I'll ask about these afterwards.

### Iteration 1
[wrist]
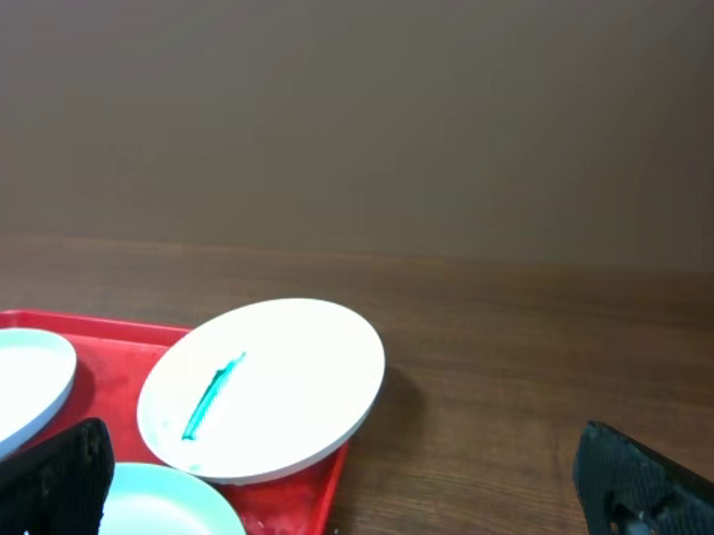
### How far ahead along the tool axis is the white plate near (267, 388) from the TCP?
9.2 in

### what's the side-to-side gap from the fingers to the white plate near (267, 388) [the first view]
Left by 2.4 in


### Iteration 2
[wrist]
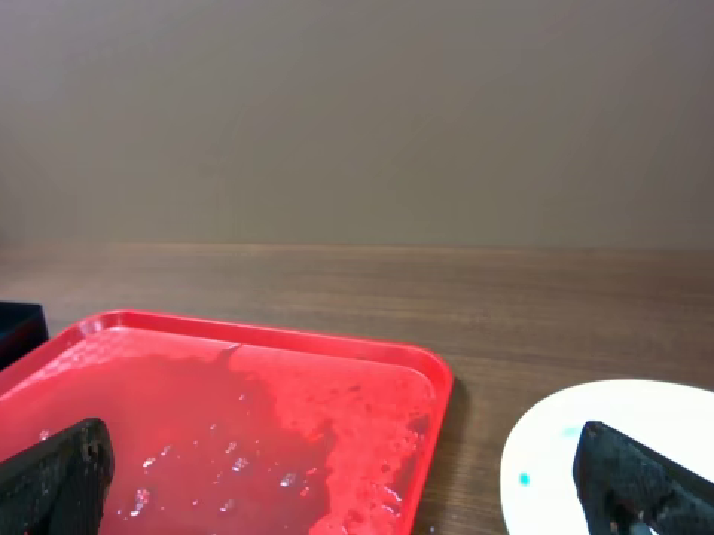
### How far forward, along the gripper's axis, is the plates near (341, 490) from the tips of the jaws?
5.6 in

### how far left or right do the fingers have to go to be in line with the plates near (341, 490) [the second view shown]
Left by 0.1 in

